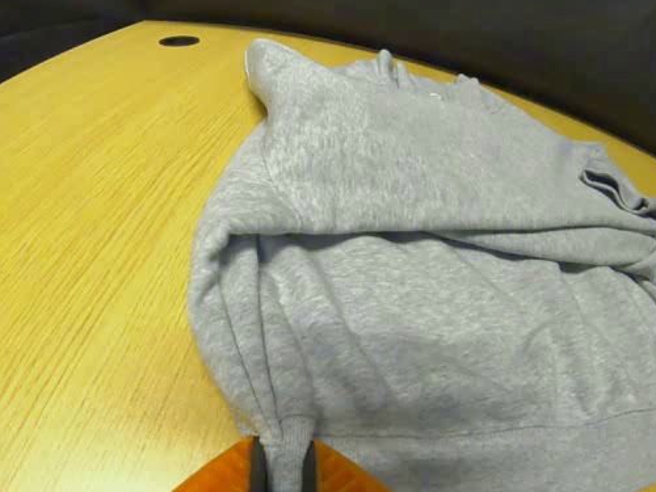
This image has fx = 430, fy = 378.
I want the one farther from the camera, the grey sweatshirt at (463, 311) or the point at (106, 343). The grey sweatshirt at (463, 311) is further.
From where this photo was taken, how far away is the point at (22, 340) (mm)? It's 147 millimeters away.
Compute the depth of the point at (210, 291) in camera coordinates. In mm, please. It's about 172 millimeters away.
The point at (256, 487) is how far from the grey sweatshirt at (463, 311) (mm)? Close to 137 millimeters.
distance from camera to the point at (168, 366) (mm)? Roughly 156 millimeters.
